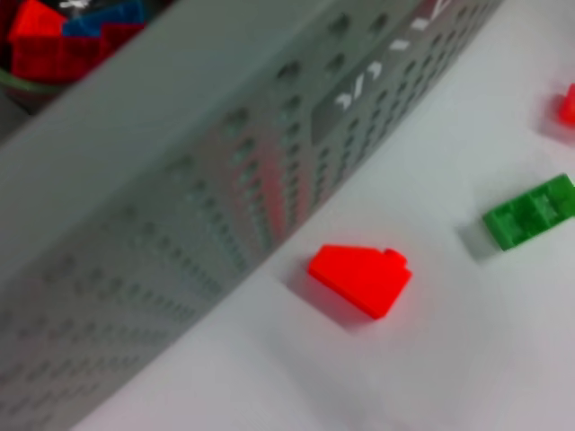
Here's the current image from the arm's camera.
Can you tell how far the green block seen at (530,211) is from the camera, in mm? 199 millimetres
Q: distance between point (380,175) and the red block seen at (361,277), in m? 0.046 metres
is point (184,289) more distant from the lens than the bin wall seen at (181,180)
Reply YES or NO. YES
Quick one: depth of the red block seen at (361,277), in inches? 7.5 inches
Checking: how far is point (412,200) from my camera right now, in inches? 8.3 inches
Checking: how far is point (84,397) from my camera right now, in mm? 149 millimetres
